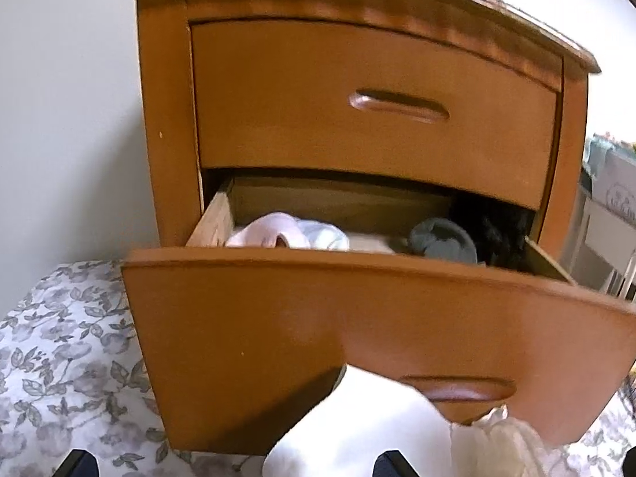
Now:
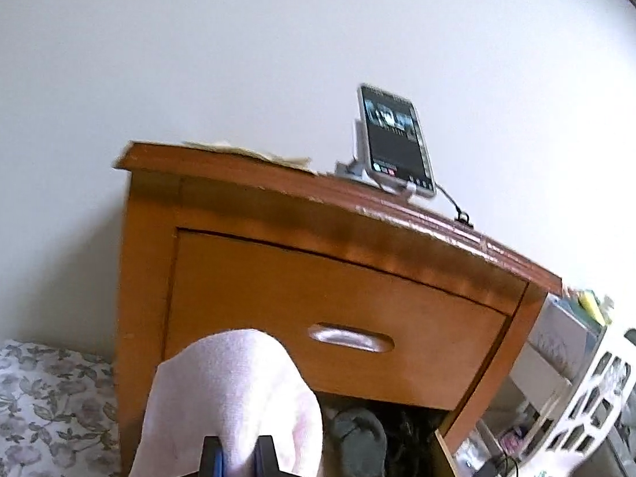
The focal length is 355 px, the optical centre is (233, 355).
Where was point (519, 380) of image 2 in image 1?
[599, 247]
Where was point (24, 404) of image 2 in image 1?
[75, 308]
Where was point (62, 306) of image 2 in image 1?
[109, 216]
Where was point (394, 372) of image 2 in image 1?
[460, 151]
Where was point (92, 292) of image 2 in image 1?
[137, 193]
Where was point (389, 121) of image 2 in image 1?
out of view
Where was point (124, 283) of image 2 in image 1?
[145, 83]
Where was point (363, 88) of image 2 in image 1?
out of view
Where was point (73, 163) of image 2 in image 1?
[96, 77]
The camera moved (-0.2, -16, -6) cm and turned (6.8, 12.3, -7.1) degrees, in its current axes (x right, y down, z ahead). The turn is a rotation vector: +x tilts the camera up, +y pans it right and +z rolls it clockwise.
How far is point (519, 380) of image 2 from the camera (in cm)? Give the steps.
Match in image 1: (599, 247)
Lens distortion: too large to triangulate
Depth by eye ≈ 73.6 cm
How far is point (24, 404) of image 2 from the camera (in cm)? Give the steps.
Match in image 1: (75, 308)
Lens distortion: too large to triangulate
Depth by eye ≈ 61.4 cm
